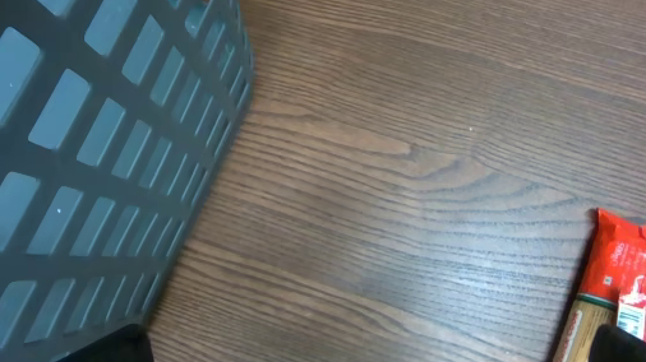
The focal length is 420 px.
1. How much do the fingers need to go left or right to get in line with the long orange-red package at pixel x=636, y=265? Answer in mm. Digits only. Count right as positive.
182
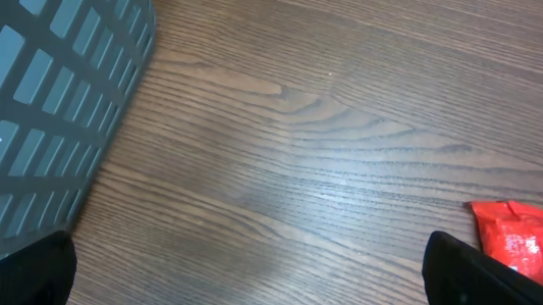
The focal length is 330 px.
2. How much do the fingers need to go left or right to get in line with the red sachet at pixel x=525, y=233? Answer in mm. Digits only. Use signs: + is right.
229
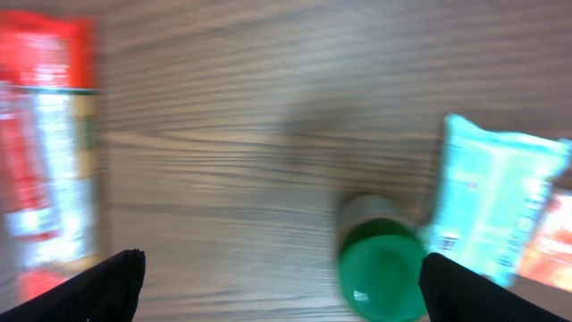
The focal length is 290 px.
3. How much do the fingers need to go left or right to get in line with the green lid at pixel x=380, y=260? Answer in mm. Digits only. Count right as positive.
60
